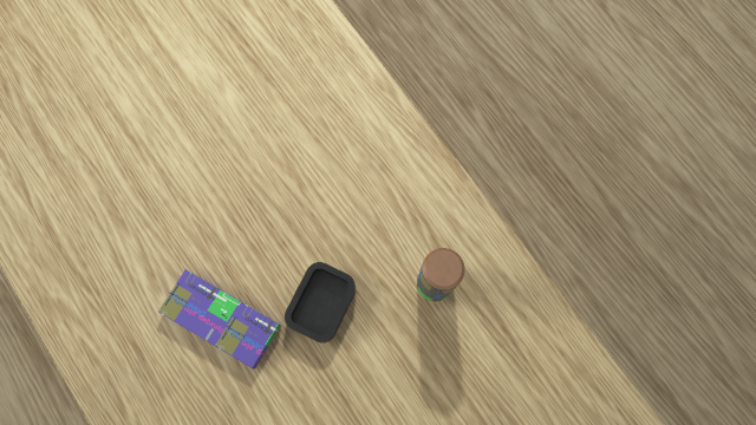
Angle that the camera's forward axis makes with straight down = 15 deg
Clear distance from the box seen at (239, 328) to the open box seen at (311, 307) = 0.010m
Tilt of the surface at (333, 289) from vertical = 90 deg
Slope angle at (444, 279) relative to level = 1 deg
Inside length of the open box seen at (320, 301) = 0.084m
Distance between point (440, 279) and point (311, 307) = 0.214m
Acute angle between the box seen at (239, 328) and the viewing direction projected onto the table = 60 deg
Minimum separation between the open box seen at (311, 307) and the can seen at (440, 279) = 0.088m
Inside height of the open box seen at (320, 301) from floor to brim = 0.024m
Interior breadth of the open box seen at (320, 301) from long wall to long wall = 0.056m
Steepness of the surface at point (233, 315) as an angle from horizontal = 0 deg
